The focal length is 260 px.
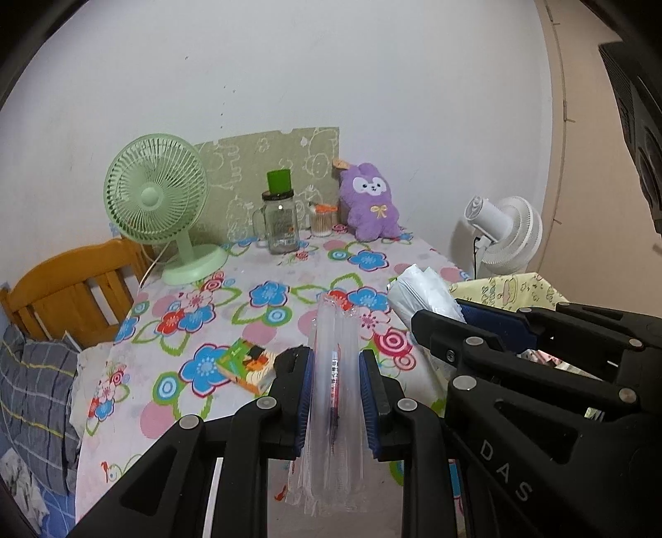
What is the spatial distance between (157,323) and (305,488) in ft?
1.448

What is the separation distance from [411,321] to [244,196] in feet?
2.025

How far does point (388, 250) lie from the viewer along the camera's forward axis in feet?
1.890

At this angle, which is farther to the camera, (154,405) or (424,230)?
(424,230)

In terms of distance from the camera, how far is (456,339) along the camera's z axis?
97mm

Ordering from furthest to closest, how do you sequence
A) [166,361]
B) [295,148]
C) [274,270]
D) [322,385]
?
[295,148] > [274,270] > [166,361] > [322,385]

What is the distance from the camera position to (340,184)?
2.148 feet

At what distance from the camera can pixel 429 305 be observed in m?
0.129

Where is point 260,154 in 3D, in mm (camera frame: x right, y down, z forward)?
(-186, -343, 569)

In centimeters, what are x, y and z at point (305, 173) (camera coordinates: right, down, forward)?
(-7.6, -30.9, 63.0)

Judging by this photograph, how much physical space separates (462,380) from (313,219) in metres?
0.613

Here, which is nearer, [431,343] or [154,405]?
[431,343]

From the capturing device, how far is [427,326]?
118 millimetres

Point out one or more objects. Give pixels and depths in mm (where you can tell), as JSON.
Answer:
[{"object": "clear plastic bag", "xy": [333, 414]}, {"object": "floral tablecloth", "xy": [232, 298], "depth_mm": 441}]

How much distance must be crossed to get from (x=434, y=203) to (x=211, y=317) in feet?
2.493

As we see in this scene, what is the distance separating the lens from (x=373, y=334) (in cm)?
35.7

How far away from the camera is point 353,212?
2.015 feet

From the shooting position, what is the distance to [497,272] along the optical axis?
74.0cm
